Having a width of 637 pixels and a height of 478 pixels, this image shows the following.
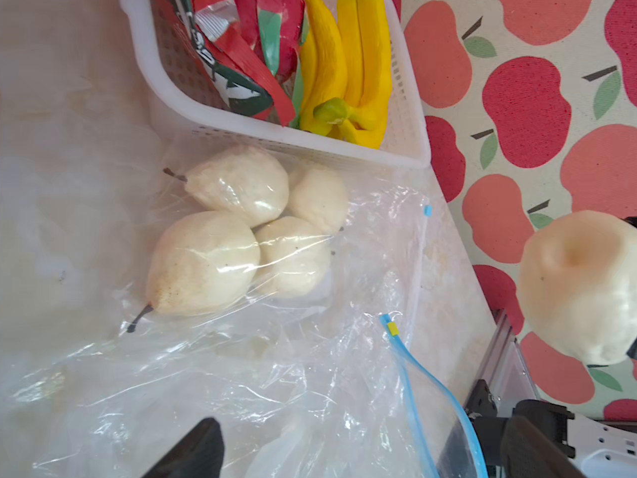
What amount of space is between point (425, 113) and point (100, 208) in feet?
2.07

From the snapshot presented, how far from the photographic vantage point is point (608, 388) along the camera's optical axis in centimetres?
63.1

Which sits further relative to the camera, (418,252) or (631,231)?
(418,252)

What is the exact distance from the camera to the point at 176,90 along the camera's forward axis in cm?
23.1

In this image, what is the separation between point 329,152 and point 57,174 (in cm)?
20.5

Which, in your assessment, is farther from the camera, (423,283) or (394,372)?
(423,283)

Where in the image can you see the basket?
(266, 142)

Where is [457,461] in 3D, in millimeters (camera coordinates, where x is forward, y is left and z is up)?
(473, -207, -310)

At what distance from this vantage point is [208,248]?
26.2 centimetres

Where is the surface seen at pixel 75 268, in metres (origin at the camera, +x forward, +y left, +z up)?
(0.266, 0.169, -0.020)

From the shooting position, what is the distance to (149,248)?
0.976 feet

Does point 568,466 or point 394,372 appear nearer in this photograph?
point 568,466

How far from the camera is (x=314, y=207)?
1.114 feet

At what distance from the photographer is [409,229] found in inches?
21.85

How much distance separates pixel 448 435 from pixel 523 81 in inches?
22.94

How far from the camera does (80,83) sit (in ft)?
0.98

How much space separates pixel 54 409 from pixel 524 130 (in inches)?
28.39

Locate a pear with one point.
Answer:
(594, 285)

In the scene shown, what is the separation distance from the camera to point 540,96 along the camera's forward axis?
1.830 feet
